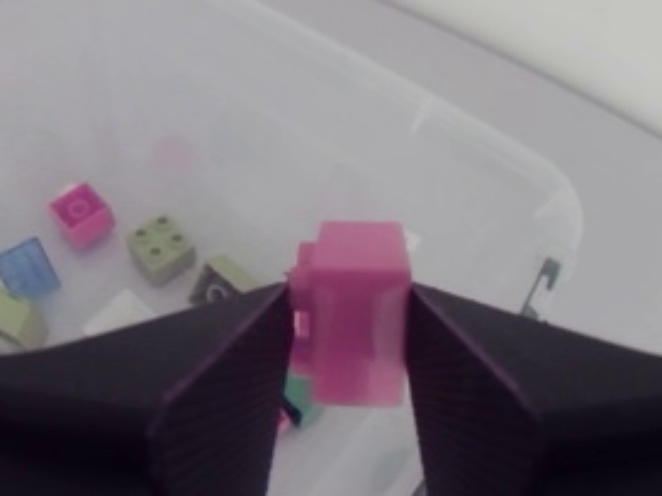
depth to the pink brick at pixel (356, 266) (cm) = 10.3
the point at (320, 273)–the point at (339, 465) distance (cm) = 21.8
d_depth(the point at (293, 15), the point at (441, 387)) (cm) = 43.2
